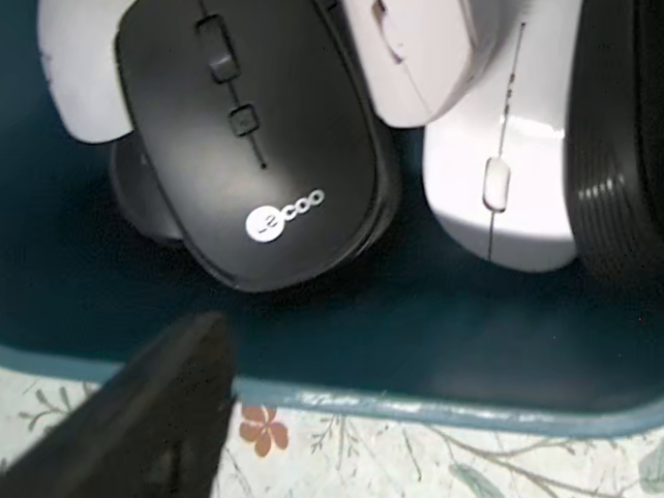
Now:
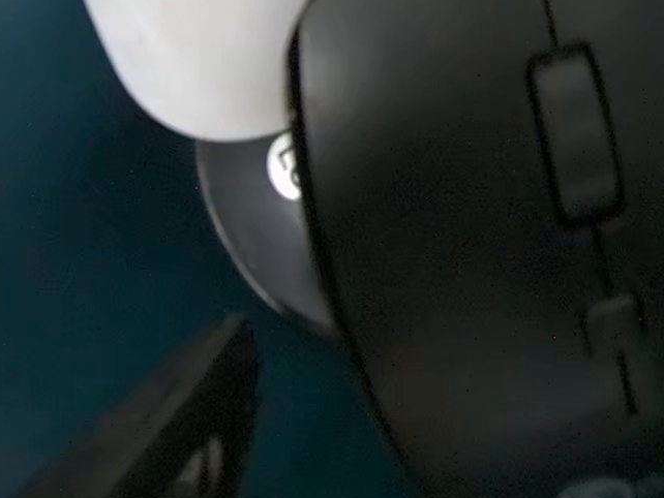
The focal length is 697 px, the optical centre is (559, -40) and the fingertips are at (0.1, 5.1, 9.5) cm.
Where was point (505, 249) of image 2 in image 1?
[196, 99]
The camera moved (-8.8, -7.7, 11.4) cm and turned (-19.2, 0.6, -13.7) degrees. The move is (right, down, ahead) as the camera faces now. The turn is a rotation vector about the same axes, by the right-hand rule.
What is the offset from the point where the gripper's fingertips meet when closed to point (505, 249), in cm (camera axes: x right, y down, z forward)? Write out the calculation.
Match in image 1: (196, 99)
Lens distortion: small
Without the rotation = (196, 99) rotated by (19.2, -0.6, 13.7) degrees = (188, -227)
Parallax in y = -227 - 249 = -476 px
Pixels from centre = -227 - (-40) = -187 px
Depth = (focal length × move down - pixels from centre × move ahead) / parallax = (697 × (-7.7) - (-187) × 11.4) / (-476) = (-5366.9 - (-2131.8)) / (-476) = -3235.1 / (-476) = 6.8 cm
Right of the camera ≈ -0.5 cm
Down from the camera ≈ 2.6 cm
From the fingertips = (right, down, depth) - fingertips = (-0.5, 2.6, 6.8) - (0.1, 5.1, 9.5) = (-0.6, -2.5, -2.7) cm
Would the fingertips close on that exact spot? no
